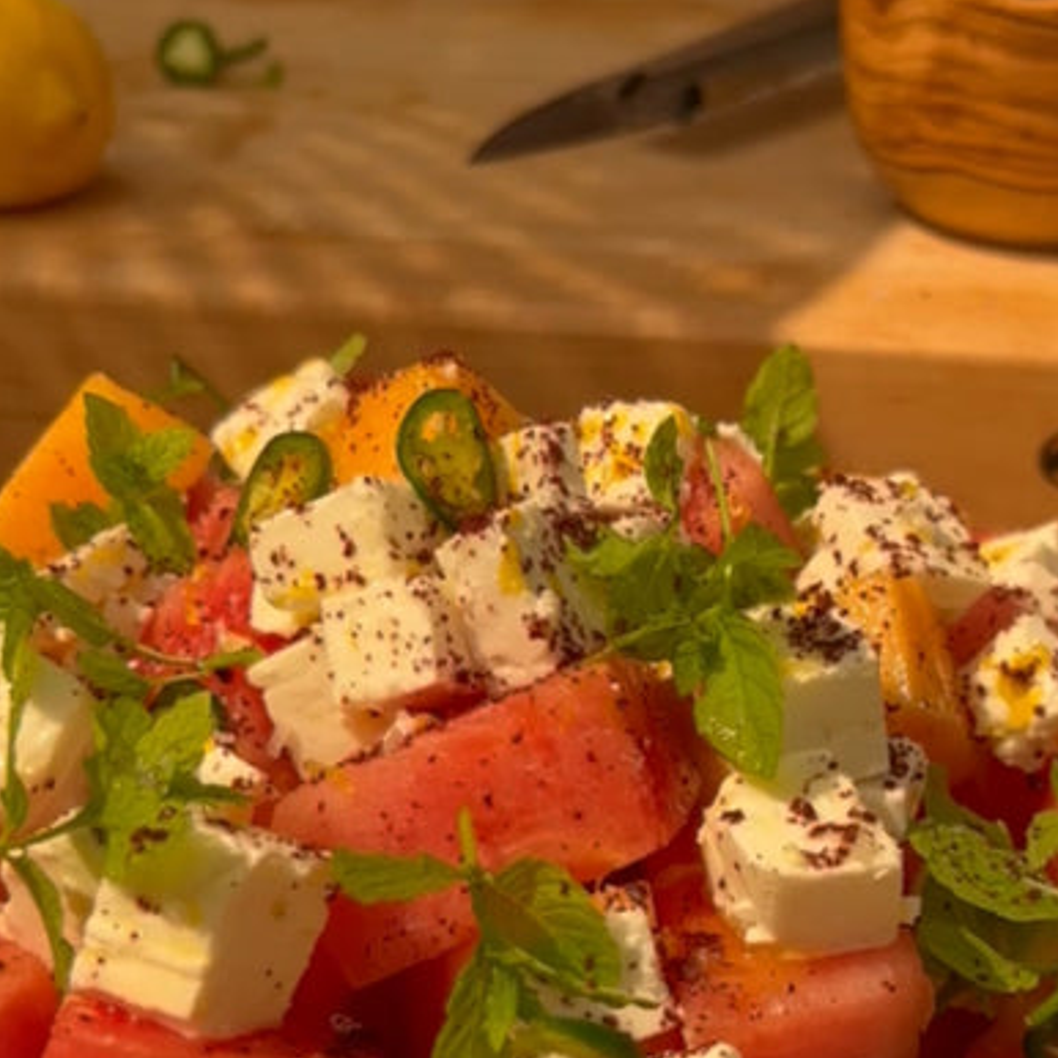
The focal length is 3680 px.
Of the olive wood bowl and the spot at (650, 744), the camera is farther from the olive wood bowl.
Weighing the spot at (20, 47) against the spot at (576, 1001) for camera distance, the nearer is the spot at (576, 1001).
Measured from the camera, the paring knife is 817 mm away.
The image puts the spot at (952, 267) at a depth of 758 mm.
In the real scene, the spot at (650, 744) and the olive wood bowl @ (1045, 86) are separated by 258 mm, point to point.
